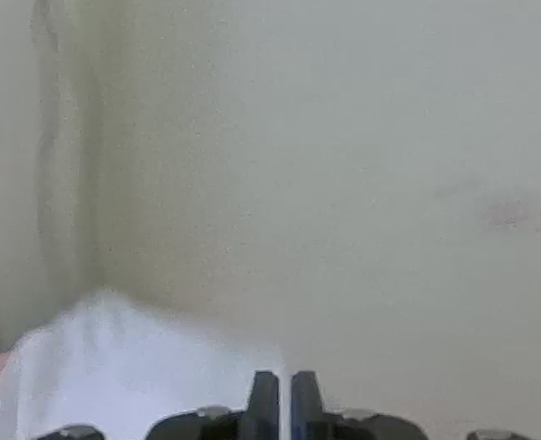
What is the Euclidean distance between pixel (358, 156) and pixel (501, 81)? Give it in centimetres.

12.9 centimetres

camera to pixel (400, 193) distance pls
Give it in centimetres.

43.1 centimetres

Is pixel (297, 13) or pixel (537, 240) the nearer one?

pixel (537, 240)

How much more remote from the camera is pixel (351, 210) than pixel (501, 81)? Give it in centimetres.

11.3 centimetres

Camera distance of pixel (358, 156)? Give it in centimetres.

45.2 centimetres

